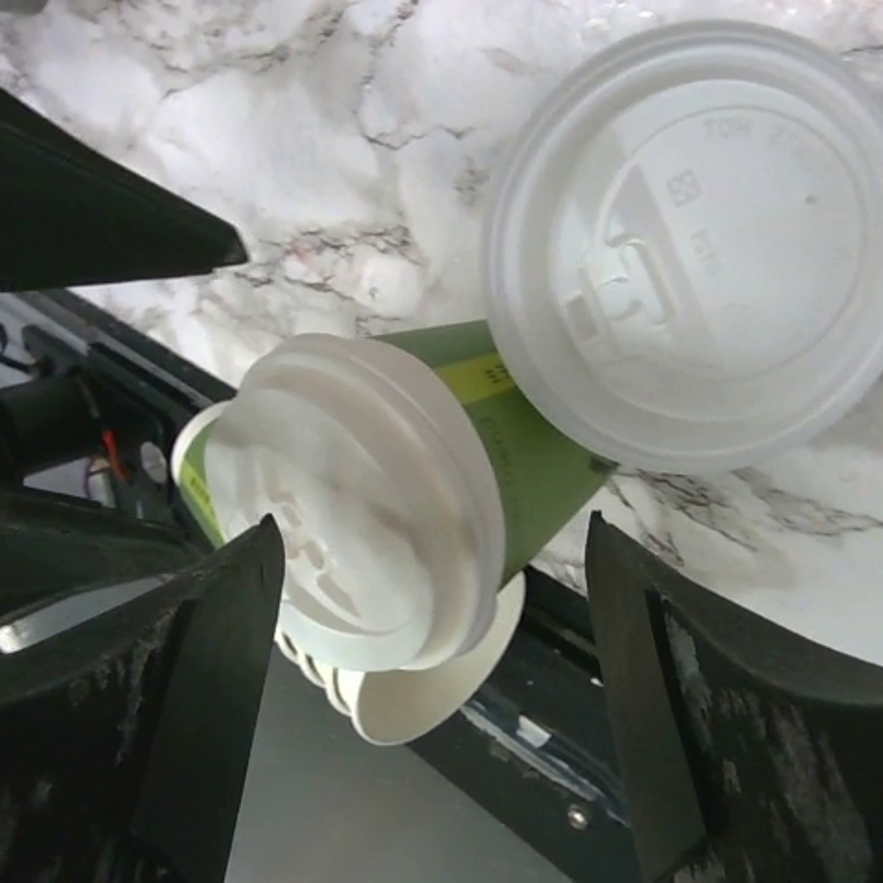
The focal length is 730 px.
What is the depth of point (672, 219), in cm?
16.3
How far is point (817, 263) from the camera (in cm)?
14.9
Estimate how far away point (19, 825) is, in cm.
6.2
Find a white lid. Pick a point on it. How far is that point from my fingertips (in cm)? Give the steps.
Where the fingertips would meet: pixel (431, 541), depth ≈ 14.9 cm
White lid: pixel (707, 225), depth ≈ 15.9 cm
Ahead = object depth − fingertip depth = 15.9 − 14.9 = 1.0 cm
Right of the fingertips ≈ 6.1 cm
Down from the fingertips ≈ -6.8 cm
Distance = √(ahead² + right² + down²) = √(1.0² + 6.1² + (-6.8)²) = 9.2 cm
